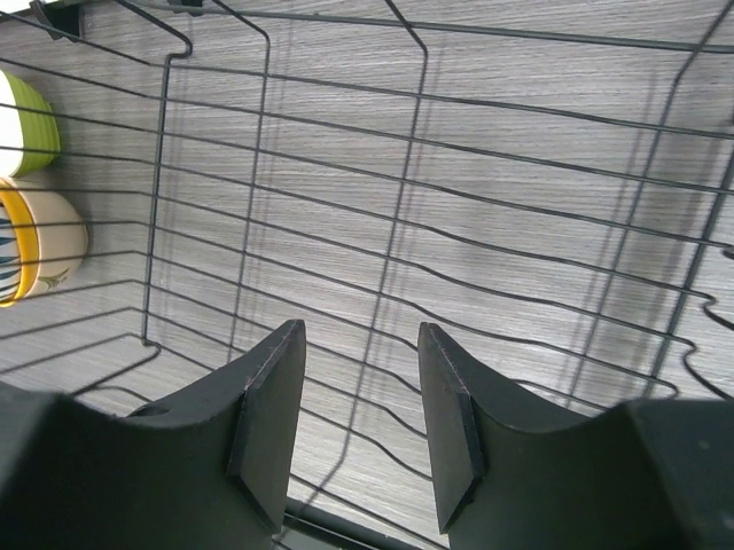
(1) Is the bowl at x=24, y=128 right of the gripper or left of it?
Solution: Left.
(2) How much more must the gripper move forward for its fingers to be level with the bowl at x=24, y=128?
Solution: About 275 mm.
